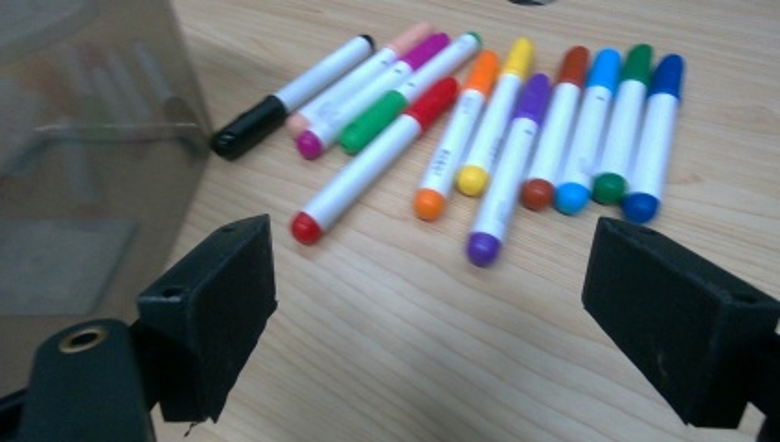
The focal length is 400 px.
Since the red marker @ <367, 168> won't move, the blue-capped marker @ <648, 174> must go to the left in the image to meet it.
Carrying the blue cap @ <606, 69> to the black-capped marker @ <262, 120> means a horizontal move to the left in the frame.
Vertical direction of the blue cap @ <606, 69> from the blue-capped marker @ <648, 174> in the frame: up
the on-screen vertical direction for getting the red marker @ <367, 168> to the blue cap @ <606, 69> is up
